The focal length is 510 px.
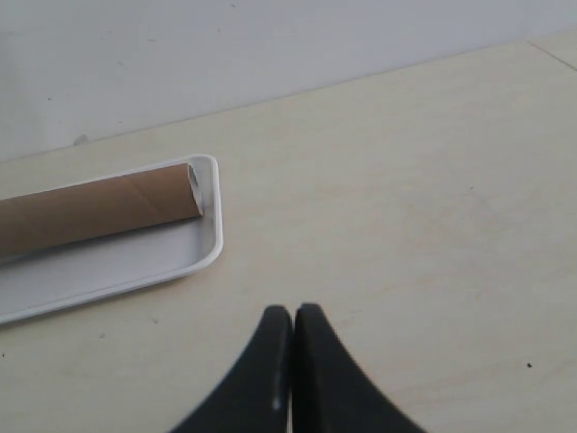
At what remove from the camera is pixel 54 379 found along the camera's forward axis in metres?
0.372

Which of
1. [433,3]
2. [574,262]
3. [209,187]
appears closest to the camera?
[574,262]

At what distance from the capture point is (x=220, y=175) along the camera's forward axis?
1.830ft

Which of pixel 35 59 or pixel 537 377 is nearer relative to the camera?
pixel 537 377

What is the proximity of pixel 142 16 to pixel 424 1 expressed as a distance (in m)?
0.348

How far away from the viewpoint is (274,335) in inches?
3.93

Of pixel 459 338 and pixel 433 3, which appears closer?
pixel 459 338

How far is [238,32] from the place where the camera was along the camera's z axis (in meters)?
0.635

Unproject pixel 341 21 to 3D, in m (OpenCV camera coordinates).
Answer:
(0.067, -0.247, 0.647)

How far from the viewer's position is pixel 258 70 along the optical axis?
67.1 centimetres

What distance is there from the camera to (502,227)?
0.404m

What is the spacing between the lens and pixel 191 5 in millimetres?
607

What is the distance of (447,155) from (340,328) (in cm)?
23.4

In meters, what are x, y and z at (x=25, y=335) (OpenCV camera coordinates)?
(-0.207, 0.094, 0.415)

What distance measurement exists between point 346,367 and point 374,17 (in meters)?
0.634

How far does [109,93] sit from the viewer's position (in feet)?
2.161

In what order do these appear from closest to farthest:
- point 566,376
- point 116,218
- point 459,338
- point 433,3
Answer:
1. point 566,376
2. point 459,338
3. point 116,218
4. point 433,3

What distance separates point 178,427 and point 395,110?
57.5 cm

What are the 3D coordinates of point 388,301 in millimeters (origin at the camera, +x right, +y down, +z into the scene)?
(71, 60, 366)

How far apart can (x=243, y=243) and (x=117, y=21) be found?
0.336m

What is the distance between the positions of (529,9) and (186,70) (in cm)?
45.8

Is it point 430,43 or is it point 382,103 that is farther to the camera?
point 430,43

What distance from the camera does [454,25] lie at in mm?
674
